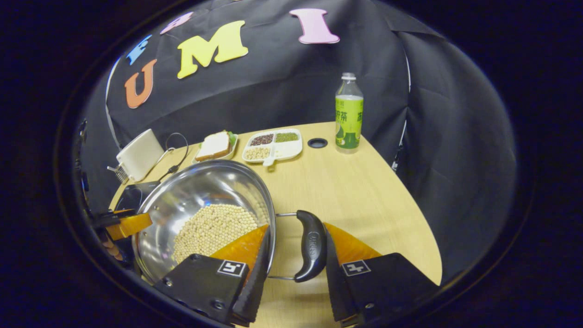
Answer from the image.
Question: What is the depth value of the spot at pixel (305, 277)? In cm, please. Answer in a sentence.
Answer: The spot at pixel (305, 277) appears at a camera distance of 7.4 cm.

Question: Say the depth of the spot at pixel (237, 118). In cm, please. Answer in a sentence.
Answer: Seen from the camera, the spot at pixel (237, 118) lies at a depth of 61.9 cm.

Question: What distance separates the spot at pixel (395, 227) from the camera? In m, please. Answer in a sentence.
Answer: The camera sees the spot at pixel (395, 227) at a depth of 0.171 m.

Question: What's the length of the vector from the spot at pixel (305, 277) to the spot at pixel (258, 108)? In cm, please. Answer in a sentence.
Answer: The distance separating the spot at pixel (305, 277) and the spot at pixel (258, 108) is roughly 65.8 cm.

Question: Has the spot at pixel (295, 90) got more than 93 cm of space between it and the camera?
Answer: Nope

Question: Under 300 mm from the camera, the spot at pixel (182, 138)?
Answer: Nope

